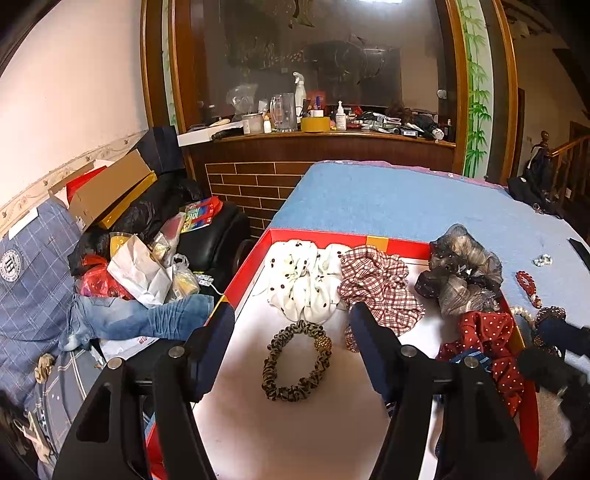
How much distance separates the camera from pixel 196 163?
1004 millimetres

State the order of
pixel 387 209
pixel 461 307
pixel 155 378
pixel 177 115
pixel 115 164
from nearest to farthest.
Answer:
pixel 155 378, pixel 461 307, pixel 387 209, pixel 115 164, pixel 177 115

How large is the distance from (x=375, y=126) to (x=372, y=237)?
69.4 centimetres

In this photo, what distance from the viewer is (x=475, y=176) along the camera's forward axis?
75.3cm

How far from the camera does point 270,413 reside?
0.121m

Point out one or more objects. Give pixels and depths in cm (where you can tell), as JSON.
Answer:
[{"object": "white dotted scrunchie", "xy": [302, 281], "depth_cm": 18.9}, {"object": "leopard-print hair tie", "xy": [297, 364]}, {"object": "cluttered wooden counter", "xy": [332, 133], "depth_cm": 70.3}, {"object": "red-rimmed tray", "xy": [313, 235], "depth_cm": 25.3}]

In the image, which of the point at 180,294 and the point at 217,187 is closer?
the point at 180,294

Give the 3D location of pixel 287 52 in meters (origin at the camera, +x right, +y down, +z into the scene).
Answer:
(-0.026, -0.842, 0.715)

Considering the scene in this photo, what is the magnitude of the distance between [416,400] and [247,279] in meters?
0.184

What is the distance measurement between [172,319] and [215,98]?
3.480 ft

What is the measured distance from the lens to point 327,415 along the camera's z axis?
11.8 cm

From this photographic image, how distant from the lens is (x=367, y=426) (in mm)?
108

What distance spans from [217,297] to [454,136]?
103.6 centimetres

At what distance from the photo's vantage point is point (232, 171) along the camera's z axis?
94.0cm

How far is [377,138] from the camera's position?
0.678 m

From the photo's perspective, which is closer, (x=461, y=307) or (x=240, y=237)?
(x=461, y=307)

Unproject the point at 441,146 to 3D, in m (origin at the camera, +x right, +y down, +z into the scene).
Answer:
(0.535, -0.363, 0.632)

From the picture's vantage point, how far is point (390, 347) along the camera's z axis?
0.077 metres
